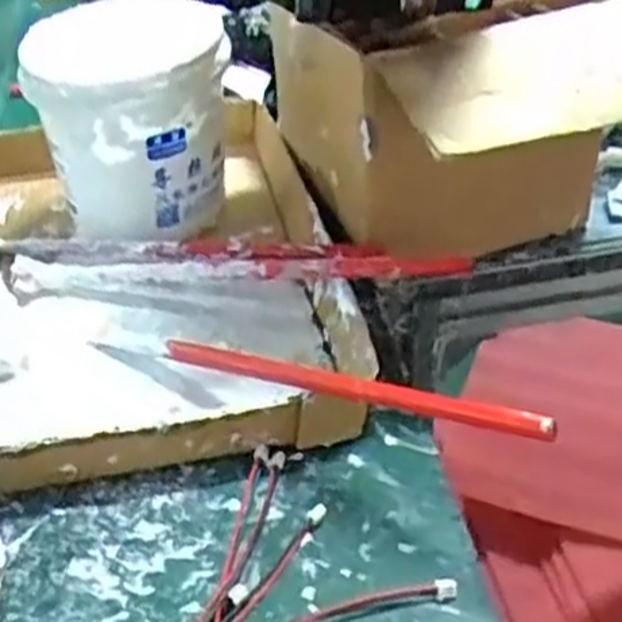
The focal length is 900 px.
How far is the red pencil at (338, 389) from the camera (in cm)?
40.6
